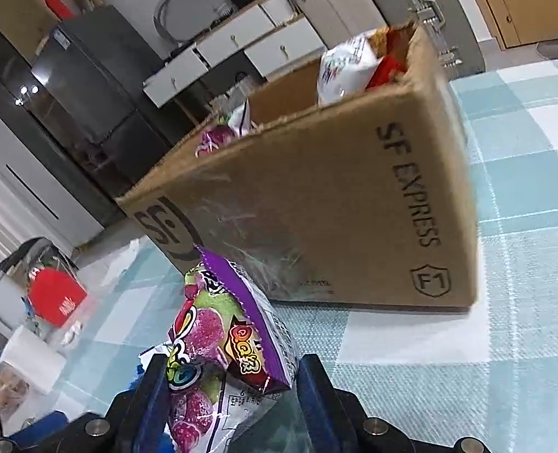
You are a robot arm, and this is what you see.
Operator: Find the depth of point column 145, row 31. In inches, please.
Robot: It's about 75.4in away.
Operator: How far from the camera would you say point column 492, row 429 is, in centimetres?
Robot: 8.8cm from the camera.
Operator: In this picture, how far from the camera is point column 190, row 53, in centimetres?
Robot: Approximately 151.0cm.
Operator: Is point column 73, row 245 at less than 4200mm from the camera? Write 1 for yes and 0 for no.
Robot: 1
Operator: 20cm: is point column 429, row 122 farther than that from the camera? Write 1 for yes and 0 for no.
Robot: 0
